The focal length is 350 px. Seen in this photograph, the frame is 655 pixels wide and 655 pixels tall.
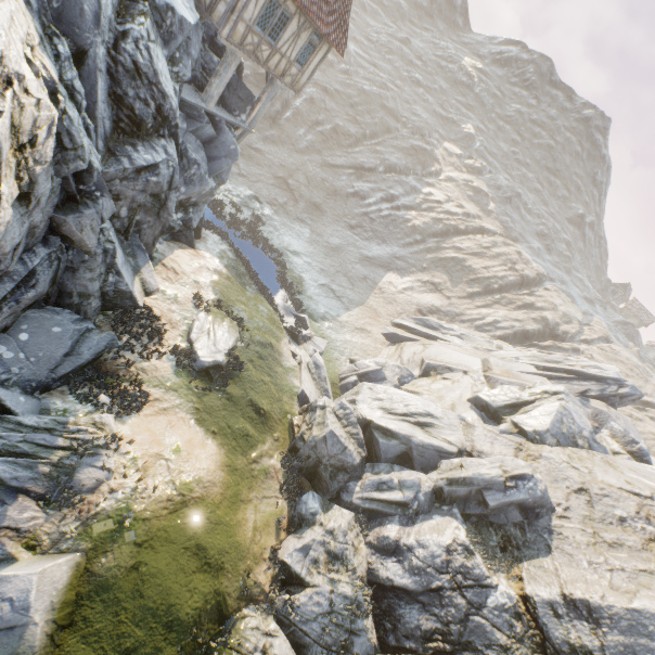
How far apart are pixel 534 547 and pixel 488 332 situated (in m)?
25.1

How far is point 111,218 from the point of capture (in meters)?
11.1

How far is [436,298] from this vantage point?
35.9 metres

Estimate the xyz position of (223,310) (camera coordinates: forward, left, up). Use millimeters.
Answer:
(17210, 5136, 829)

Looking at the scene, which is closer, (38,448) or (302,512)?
(38,448)

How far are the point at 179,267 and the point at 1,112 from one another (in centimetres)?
1264

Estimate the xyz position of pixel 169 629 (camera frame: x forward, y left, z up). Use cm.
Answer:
(792, 363, -694)

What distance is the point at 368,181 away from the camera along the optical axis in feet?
134

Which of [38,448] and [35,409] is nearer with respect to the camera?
[38,448]

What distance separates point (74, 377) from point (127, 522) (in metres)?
4.27

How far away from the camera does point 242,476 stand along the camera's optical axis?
1225 cm

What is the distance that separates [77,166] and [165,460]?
7709mm

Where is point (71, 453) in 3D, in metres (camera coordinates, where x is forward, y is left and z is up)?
(8.20, 6.08, -3.00)

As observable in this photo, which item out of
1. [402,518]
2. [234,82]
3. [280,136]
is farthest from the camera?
[280,136]

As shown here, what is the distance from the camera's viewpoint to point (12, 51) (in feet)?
13.9

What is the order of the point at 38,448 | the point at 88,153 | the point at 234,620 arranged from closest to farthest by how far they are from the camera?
the point at 88,153, the point at 38,448, the point at 234,620

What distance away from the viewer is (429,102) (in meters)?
63.4

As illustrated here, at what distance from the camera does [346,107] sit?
46356mm

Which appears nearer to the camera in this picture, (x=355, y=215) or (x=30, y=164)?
(x=30, y=164)

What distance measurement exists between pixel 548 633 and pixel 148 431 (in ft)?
43.6

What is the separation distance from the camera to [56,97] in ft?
20.3

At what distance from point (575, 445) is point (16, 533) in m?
21.7

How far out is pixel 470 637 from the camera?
412 inches
